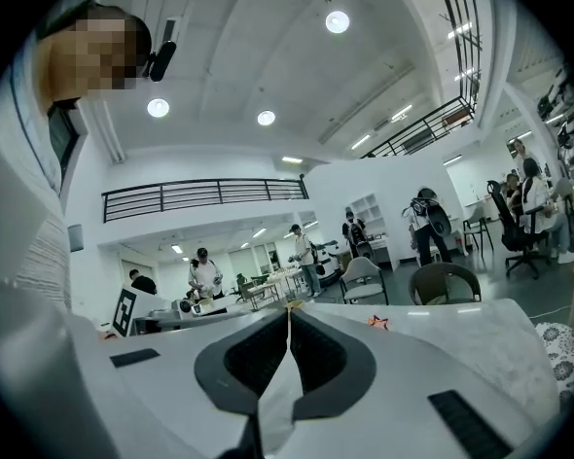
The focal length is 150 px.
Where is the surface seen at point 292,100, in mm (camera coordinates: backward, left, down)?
(-4265, -179, -4537)

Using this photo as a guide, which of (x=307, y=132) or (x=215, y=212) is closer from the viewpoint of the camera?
(x=215, y=212)

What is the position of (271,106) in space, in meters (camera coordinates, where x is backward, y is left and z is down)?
(-4.329, 0.529, -4.318)

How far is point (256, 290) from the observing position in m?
3.27

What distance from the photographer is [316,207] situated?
4.91 metres

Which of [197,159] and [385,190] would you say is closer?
[385,190]

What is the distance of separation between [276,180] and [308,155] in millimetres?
2496

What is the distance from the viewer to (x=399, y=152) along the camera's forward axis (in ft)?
12.07

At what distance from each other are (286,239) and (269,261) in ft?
4.24

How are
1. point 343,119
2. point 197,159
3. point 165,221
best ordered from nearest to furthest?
point 165,221 < point 197,159 < point 343,119

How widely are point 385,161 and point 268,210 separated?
335.6 centimetres

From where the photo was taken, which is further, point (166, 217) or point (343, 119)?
point (343, 119)

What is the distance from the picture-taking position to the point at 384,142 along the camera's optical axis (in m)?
4.12

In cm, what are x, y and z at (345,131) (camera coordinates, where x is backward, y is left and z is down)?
(-622.6, -285.3, -481.6)

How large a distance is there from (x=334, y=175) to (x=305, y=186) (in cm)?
125.2

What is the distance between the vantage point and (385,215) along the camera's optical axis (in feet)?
10.27

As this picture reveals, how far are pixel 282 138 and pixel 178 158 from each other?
400.3 cm

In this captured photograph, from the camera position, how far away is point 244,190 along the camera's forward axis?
168.40 inches

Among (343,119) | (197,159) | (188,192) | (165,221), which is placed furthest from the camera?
(343,119)

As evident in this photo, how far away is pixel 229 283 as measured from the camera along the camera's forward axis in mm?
6125

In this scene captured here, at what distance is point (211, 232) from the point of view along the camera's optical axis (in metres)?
4.20

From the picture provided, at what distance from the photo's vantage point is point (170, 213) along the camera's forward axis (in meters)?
3.00

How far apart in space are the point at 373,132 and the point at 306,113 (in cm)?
375.9
